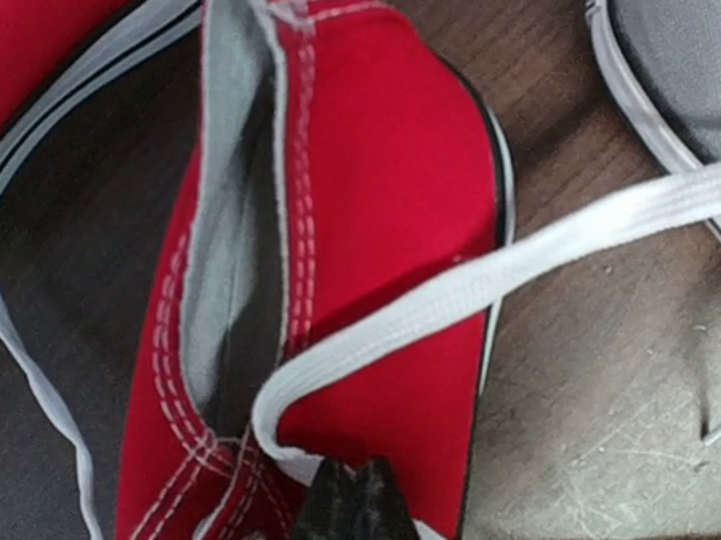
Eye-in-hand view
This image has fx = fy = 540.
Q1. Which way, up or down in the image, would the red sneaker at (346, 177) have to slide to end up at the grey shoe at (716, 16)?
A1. Up.

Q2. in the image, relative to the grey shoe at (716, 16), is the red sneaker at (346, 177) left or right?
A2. Left.

